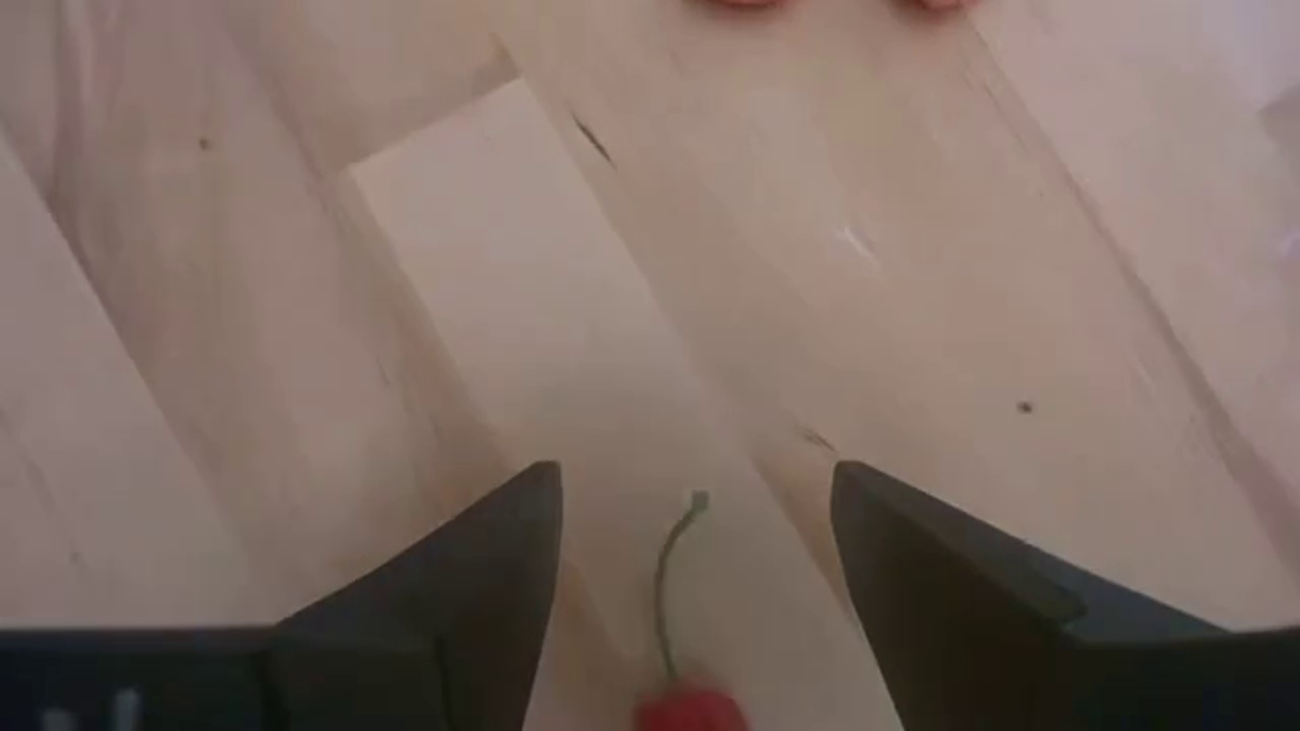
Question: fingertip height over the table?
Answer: 19 millimeters

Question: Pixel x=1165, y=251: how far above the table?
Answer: 0 millimeters

